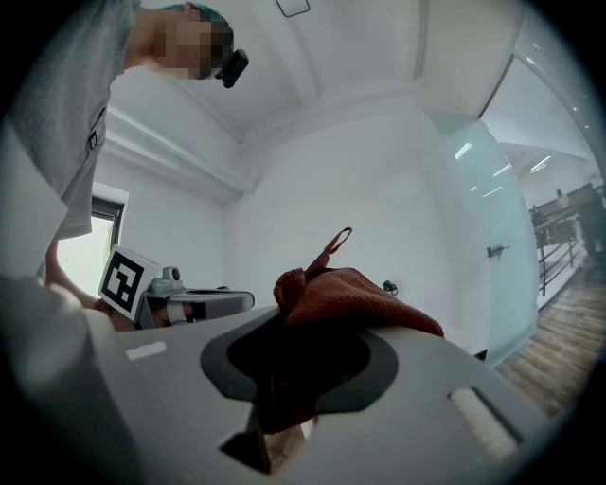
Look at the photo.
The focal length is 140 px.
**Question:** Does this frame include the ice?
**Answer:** No

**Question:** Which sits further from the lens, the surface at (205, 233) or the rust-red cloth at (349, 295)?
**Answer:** The surface at (205, 233)

